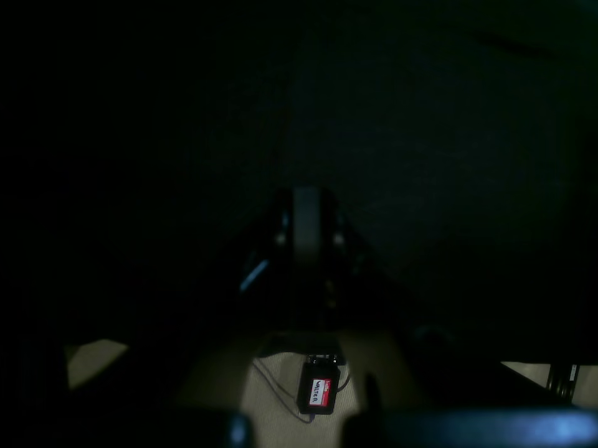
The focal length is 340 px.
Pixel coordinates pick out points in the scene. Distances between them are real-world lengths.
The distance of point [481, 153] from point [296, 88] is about 4.7 in.
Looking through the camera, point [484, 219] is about 8.2 in away.
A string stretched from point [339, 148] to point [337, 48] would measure 2.1 in.
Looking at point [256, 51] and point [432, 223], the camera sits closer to point [256, 51].
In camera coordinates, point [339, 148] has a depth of 7.3 in.
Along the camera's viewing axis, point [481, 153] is 8.0 in out.
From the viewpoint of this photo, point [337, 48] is 7.1 in away.
